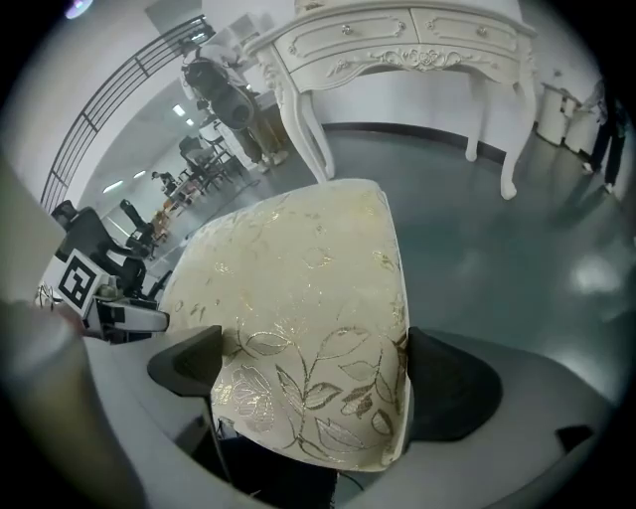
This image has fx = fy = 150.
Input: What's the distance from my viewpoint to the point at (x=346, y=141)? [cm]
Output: Around 128.0cm.
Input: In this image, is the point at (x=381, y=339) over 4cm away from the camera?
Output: Yep.
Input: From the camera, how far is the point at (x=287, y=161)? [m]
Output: Around 1.478m.
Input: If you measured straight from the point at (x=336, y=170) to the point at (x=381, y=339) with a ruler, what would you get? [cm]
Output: Around 115.2cm.
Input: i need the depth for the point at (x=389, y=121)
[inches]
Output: Around 40.3in.
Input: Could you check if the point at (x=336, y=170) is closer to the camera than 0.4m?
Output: Nope.
